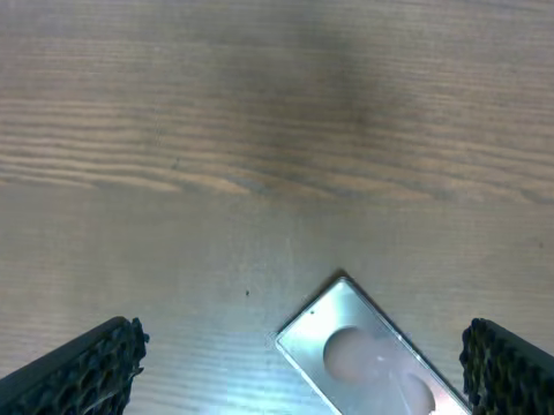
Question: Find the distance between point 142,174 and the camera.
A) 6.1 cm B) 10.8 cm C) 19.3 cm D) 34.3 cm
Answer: D) 34.3 cm

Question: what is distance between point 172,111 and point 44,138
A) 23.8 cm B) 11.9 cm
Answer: B) 11.9 cm

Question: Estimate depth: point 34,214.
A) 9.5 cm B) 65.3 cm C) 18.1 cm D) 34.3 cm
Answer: D) 34.3 cm

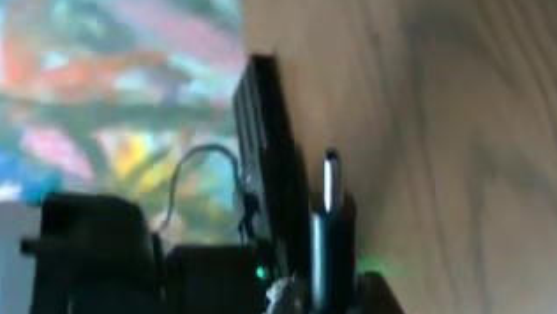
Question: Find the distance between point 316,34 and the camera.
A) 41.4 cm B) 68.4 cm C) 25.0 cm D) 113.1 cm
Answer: A) 41.4 cm

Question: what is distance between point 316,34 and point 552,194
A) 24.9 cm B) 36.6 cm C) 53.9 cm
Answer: A) 24.9 cm

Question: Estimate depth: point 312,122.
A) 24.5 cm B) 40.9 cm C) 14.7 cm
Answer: B) 40.9 cm

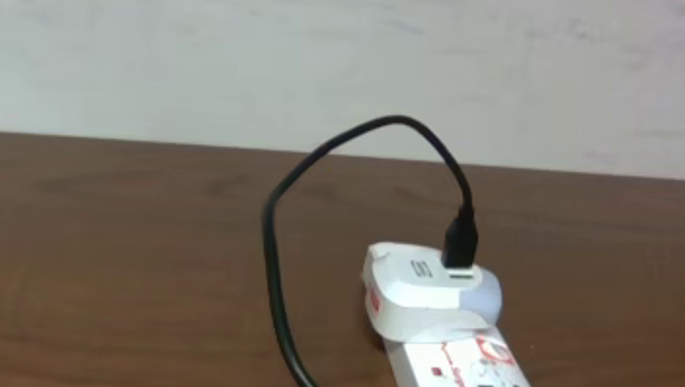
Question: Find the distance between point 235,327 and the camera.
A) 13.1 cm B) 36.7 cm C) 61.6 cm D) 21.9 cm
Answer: B) 36.7 cm

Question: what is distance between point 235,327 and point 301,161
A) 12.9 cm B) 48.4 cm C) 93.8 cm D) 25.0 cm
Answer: D) 25.0 cm

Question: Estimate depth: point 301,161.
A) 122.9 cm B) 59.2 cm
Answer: B) 59.2 cm

